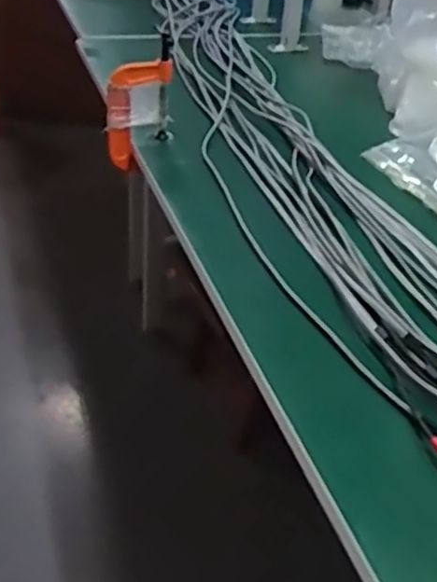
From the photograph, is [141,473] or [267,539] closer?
[267,539]

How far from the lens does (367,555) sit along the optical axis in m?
0.55

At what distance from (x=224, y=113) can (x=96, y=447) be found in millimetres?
975

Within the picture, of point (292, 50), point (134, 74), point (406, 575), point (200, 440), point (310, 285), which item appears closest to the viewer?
point (406, 575)

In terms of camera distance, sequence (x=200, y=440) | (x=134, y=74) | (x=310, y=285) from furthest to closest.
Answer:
(x=200, y=440)
(x=134, y=74)
(x=310, y=285)

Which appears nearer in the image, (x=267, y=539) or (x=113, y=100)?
(x=113, y=100)

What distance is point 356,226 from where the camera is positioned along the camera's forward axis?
90.2 cm

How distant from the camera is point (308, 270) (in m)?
0.82

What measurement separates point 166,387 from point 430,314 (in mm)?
1081

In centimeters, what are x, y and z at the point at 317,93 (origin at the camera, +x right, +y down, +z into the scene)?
(21.9, -43.6, 149.0)

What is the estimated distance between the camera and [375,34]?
56.31 inches

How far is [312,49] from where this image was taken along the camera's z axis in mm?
1505

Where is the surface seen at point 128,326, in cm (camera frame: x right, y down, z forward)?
(-23.6, 9.2, 187.7)

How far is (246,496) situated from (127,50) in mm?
1044

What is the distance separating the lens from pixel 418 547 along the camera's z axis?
551mm

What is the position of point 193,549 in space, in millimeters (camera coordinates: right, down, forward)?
(-51, 569, 1602)

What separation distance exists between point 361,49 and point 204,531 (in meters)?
1.14

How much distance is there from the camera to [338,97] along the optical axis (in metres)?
1.48

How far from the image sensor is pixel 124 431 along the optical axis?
69.37 inches

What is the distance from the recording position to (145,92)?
102.2cm

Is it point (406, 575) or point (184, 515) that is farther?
point (184, 515)

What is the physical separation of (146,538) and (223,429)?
0.30 meters

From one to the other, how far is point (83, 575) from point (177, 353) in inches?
21.65
